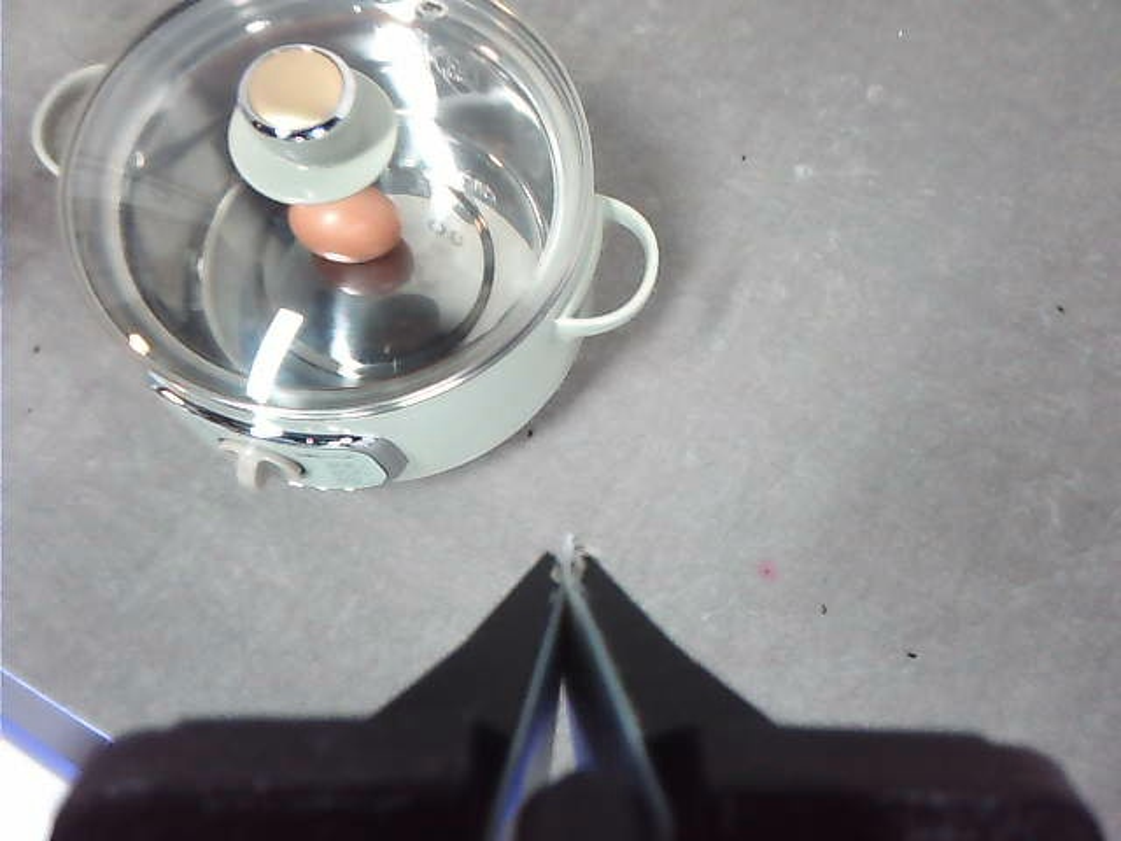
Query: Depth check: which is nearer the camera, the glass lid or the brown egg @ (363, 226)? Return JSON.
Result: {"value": "glass lid"}
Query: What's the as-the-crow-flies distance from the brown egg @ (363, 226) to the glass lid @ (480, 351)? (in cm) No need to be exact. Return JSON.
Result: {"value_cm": 12}
